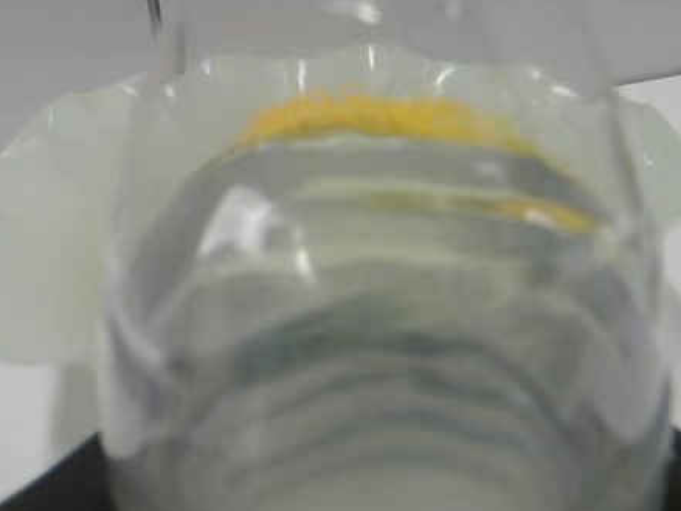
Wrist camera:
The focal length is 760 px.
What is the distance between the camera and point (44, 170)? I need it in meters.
0.239
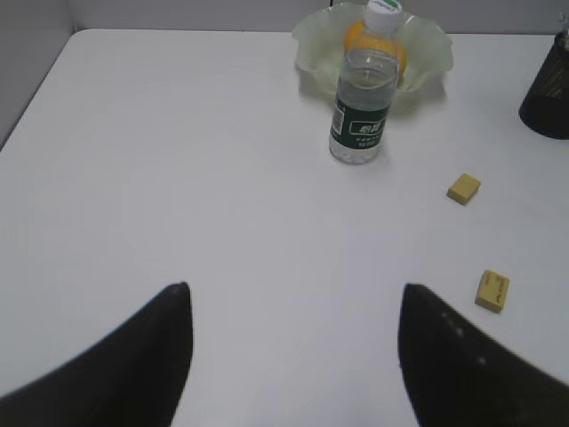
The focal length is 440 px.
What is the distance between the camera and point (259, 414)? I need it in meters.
0.321
